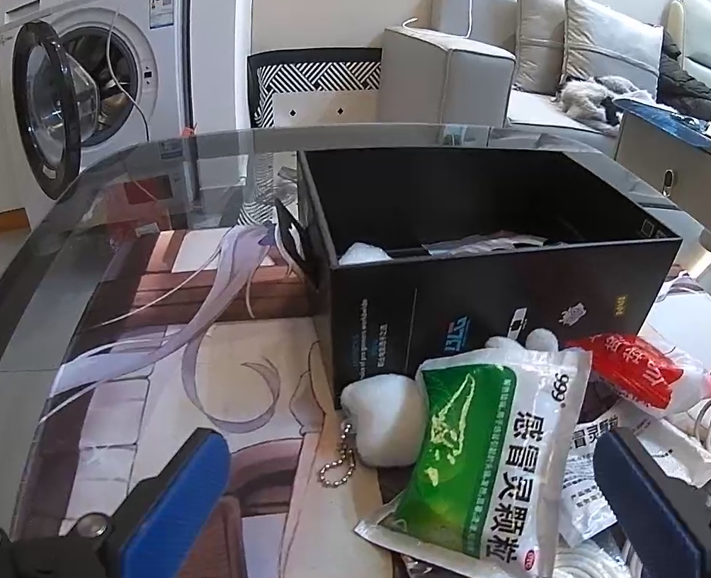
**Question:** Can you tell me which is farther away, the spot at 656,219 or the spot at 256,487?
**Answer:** The spot at 656,219

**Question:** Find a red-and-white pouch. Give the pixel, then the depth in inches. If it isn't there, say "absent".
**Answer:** 636,369, 6 in

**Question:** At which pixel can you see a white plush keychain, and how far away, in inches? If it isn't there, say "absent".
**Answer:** 384,418, 6 in

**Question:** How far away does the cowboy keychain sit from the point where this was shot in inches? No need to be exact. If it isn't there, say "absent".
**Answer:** absent

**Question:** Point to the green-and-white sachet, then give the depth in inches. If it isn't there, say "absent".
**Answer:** 487,457, 5 in

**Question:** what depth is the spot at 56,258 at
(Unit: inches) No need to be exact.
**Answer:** 11 in

